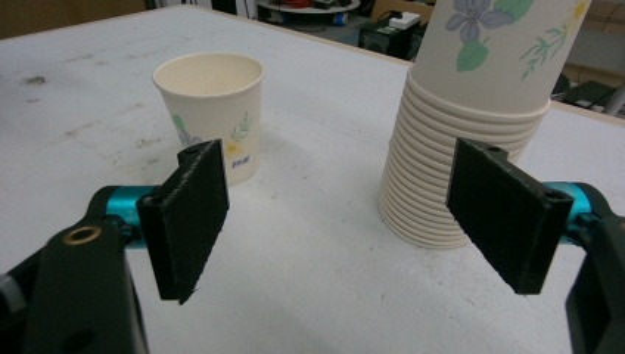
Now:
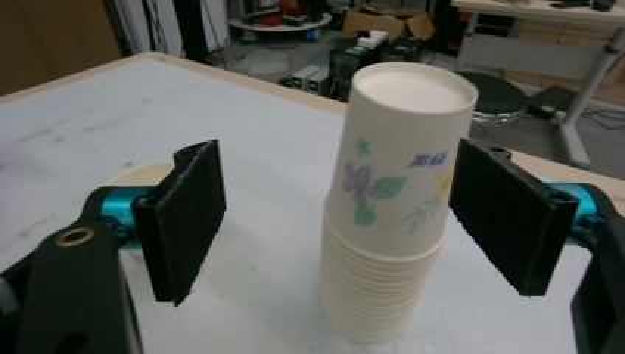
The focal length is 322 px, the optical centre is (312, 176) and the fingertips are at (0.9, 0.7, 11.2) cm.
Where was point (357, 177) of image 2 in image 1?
[471, 5]
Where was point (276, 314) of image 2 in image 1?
[332, 217]
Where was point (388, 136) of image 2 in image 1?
out of view
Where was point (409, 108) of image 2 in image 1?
out of view
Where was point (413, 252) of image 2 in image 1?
[521, 109]
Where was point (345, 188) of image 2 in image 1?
[451, 27]
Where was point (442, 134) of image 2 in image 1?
out of view
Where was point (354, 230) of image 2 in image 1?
[453, 82]
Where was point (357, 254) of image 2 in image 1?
[453, 112]
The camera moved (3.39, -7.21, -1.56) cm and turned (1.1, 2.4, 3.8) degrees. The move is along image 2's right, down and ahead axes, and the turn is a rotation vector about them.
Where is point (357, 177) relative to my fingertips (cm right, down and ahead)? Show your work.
Match in image 1: (471, 5)
Lens distortion: small
Corrected for the turn = (471, 5) rotated by (-1.1, -2.4, -3.8) degrees = (442, 7)
Disparity in y = 7 - 177 = -170 px
Pixels from centre = 7 - 176 = -169 px
Depth = (focal length * move down - pixels from centre * move ahead) / disparity = (322 * (-7.21) - (-169) * (-1.56)) / (-170) = (-2321.62 - 263.64) / (-170) = -2585.26 / (-170) = 15.2 cm
Right of the camera = (x - centre x) * depth / focal length = (357 - 312) * 15.2 / 322 = 2.1 cm
Down from the camera = (y - centre y) * depth / focal length = (177 - 176) * 15.2 / 322 = 0.0 cm
From the fingertips = (right, down, depth) - fingertips = (2.1, 0.0, 15.2) - (0.9, 0.7, 11.2) = (1.2, -0.7, 4.0) cm
Between the fingers? no
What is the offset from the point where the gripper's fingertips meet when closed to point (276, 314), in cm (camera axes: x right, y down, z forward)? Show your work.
Match in image 1: (332, 217)
Lens distortion: small
Corrected for the turn = (332, 217) rotated by (-1.1, -2.4, -3.8) degrees = (321, 222)
Disparity in y = 222 - 314 = -92 px
Pixels from centre = 222 - 176 = 46 px
Depth = (focal length * move down - pixels from centre * move ahead) / disparity = (322 * (-7.21) - 46 * (-1.56)) / (-92) = (-2321.62 - (-71.76)) / (-92) = -2249.86 / (-92) = 24.5 cm
Right of the camera = (x - centre x) * depth / focal length = (276 - 312) * 24.5 / 322 = -2.7 cm
Down from the camera = (y - centre y) * depth / focal length = (314 - 176) * 24.5 / 322 = 10.5 cm
From the fingertips = (right, down, depth) - fingertips = (-2.7, 10.5, 24.5) - (0.9, 0.7, 11.2) = (-3.6, 9.8, 13.3) cm
Between the fingers? no
